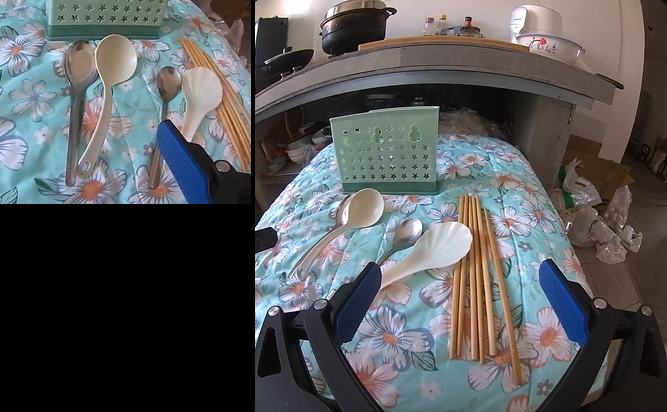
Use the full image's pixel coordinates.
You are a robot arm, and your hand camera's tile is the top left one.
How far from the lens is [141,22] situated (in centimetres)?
31.3

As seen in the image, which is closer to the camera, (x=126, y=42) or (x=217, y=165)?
(x=217, y=165)

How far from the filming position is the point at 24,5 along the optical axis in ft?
0.948

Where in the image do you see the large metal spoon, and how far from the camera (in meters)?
[77,100], 0.230 meters

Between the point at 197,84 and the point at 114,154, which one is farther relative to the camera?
the point at 197,84

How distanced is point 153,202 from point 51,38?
0.775ft

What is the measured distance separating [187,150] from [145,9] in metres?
0.257

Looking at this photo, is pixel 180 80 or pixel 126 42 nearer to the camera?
pixel 126 42

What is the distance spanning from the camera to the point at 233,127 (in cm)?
28.3

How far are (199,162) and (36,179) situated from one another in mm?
140

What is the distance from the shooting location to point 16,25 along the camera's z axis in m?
0.257

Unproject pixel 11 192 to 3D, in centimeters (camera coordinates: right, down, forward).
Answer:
(-9.0, 8.2, 15.1)

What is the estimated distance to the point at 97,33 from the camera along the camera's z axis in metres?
0.294

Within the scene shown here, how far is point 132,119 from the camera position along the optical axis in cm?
23.9

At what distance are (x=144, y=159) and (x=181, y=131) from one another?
5.8cm

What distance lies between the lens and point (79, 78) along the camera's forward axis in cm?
24.8

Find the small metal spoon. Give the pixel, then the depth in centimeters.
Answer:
(163,107), 26.4 centimeters

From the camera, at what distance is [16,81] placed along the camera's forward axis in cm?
21.3

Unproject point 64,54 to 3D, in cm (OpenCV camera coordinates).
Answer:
(-7.7, -6.0, 25.6)
